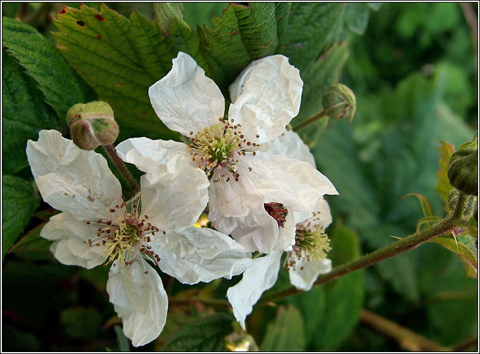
Set the gripper width for the crinkled white petal at (72, 177): how wide is it (metres)?
0.008 m.

Planning a pinch grasp on the bramble flower cluster: how wide is it (metres)?
0.034 m.

